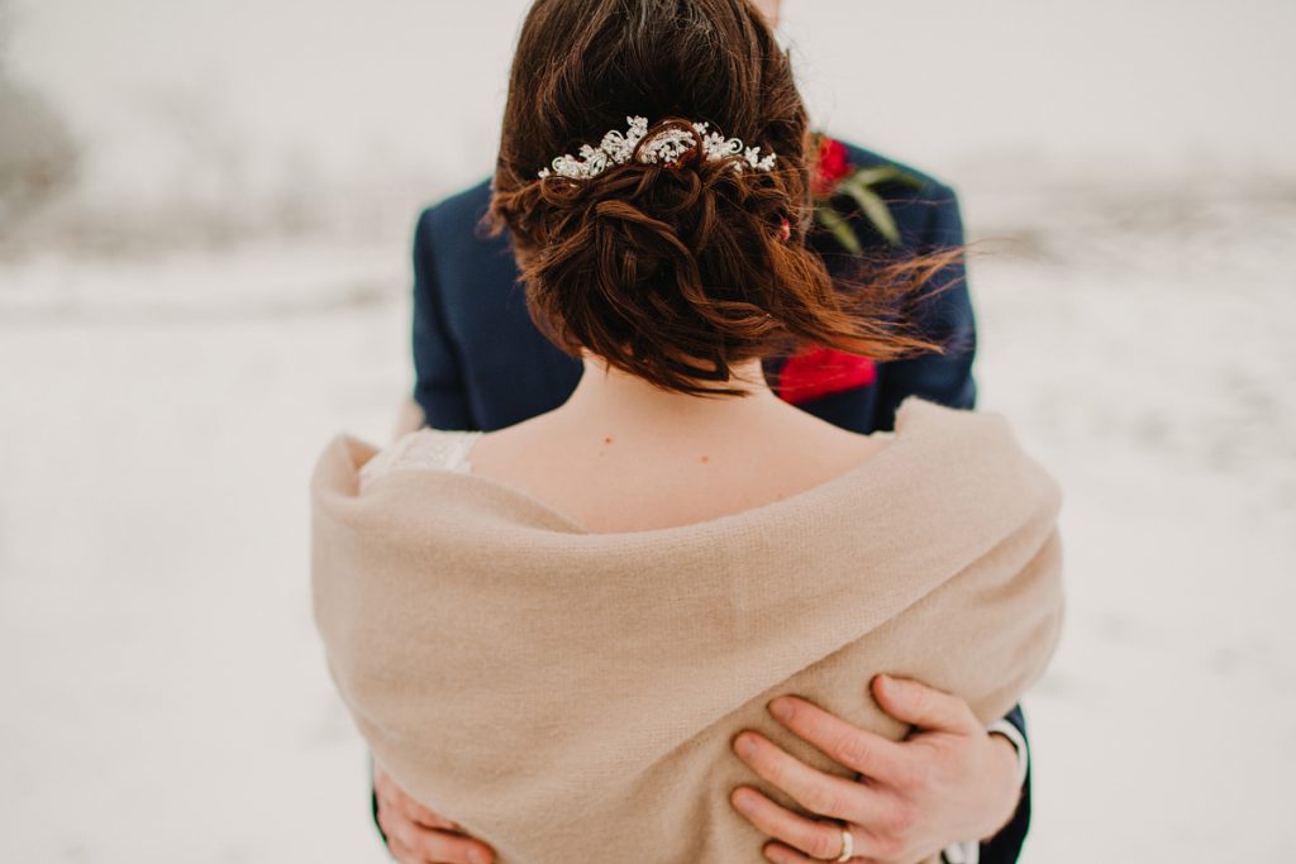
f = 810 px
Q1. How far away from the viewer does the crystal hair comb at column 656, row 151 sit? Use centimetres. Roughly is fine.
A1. 39 cm

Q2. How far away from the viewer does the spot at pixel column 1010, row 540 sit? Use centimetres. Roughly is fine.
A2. 43 cm

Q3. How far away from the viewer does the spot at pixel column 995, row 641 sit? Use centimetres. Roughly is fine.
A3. 43 cm

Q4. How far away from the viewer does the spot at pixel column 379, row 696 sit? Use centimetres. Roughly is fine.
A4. 43 cm

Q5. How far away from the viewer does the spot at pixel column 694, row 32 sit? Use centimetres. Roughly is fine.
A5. 38 cm

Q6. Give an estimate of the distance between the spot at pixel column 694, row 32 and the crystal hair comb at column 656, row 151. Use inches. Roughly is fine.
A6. 2 in

